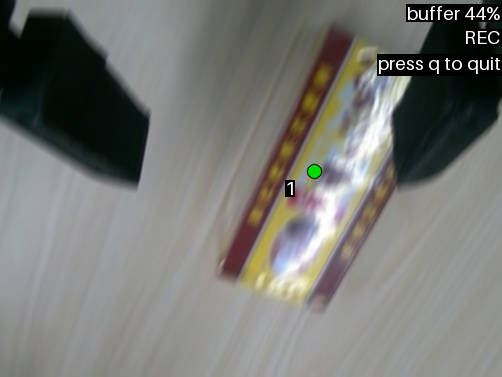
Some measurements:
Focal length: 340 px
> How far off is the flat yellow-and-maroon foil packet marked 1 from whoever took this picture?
about 0.150 m
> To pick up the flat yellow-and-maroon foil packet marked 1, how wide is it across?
about 0.058 m
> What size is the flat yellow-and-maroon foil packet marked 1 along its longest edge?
about 0.120 m
